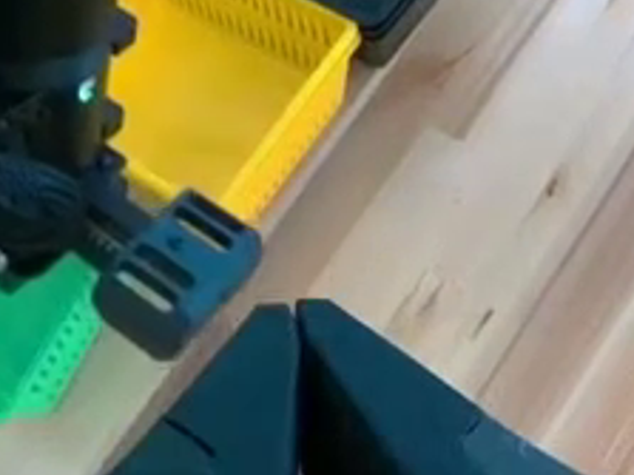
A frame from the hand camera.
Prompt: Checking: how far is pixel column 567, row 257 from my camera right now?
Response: Around 0.469 m

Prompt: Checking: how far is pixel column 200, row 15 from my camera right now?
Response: Around 0.494 m

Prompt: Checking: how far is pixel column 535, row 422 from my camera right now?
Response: Around 0.442 m

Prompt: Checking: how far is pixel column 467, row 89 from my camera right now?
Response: Around 0.513 m

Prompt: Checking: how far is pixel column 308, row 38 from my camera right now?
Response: Around 0.443 m

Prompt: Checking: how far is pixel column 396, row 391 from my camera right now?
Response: Around 0.082 m

